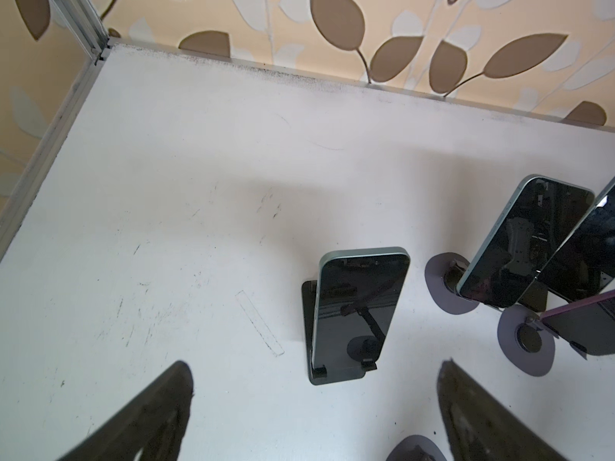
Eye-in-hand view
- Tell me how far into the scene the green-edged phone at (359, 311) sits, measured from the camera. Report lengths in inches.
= 9.1
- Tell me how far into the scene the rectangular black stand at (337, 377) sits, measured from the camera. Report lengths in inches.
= 11.9
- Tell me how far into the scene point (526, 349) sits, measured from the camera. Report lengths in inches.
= 13.4
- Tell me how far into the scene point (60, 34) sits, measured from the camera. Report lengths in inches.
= 16.9
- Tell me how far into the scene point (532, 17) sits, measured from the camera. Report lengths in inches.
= 15.5
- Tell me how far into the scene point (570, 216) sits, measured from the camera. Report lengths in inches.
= 9.7
